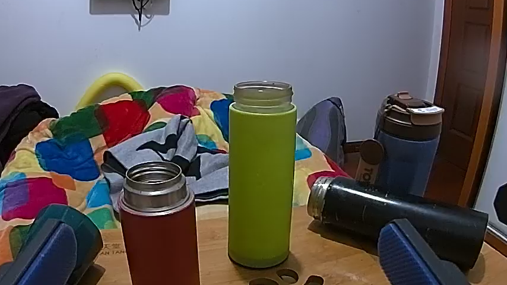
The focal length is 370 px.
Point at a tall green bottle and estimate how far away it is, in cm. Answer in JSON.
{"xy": [262, 117], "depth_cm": 30.8}
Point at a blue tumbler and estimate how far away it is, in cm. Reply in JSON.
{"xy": [407, 122], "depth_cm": 37.2}
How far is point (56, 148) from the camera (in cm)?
83.1
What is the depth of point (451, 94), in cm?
226.5
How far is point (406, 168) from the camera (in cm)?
38.8
